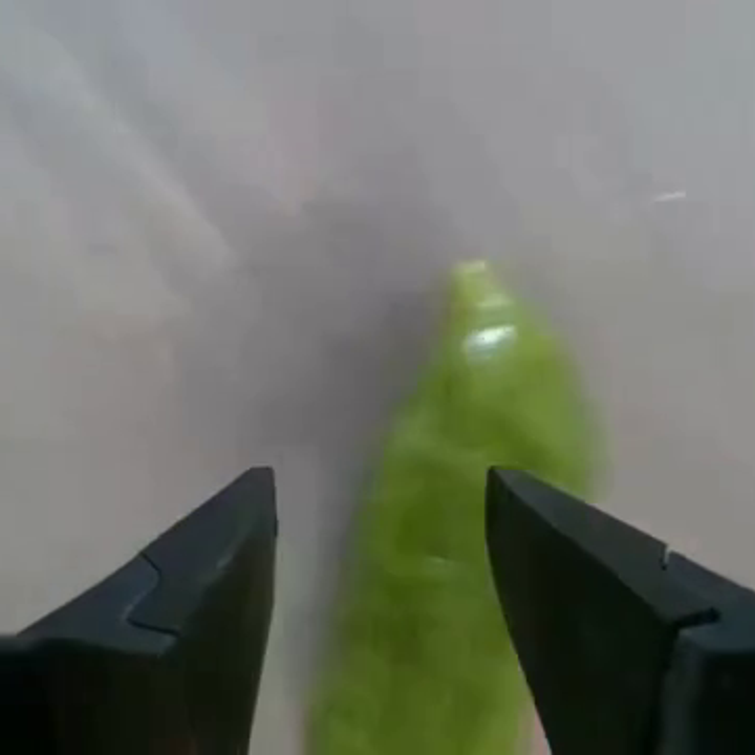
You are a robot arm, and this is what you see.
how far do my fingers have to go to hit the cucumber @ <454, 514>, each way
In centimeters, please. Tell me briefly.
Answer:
1.9 cm to the right, 3.1 cm down and 4.4 cm forward to reach the cucumber @ <454, 514>.
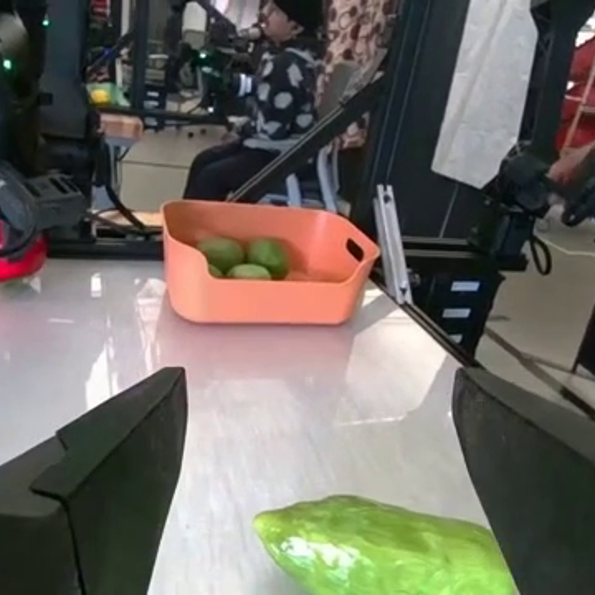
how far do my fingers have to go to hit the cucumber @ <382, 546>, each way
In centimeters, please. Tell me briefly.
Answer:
3.7 cm to the right, 13.0 cm down and 9.2 cm forward to reach the cucumber @ <382, 546>.
